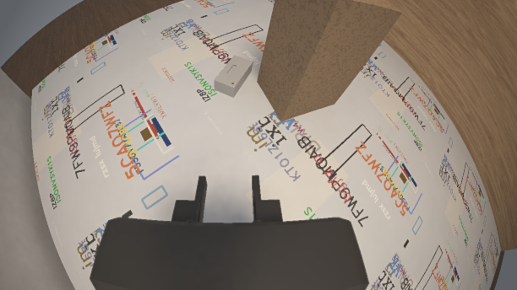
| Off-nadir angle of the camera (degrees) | 25 |
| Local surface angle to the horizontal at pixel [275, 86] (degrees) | 90 |
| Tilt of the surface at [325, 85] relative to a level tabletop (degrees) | 90 |
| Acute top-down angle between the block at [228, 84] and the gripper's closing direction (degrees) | 64 |
